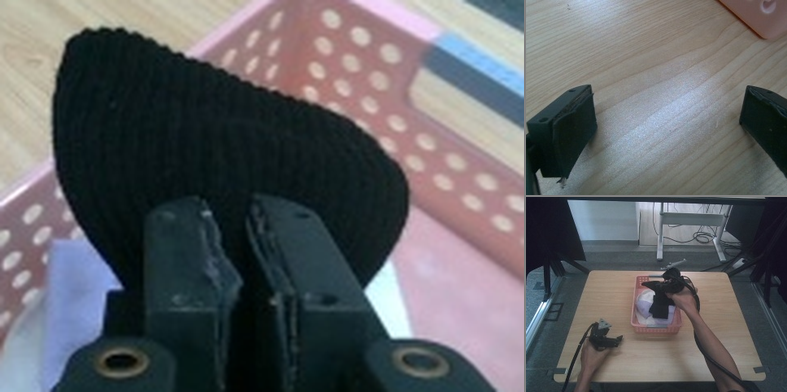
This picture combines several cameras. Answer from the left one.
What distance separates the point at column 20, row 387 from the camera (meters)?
About 0.260 m.
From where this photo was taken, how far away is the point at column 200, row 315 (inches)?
About 3.0 in.
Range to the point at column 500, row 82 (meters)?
About 0.268 m.
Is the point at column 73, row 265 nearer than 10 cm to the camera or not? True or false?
False.
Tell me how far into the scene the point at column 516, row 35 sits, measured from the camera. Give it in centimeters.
About 40.1 cm.
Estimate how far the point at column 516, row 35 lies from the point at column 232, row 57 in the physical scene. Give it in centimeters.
About 19.3 cm.
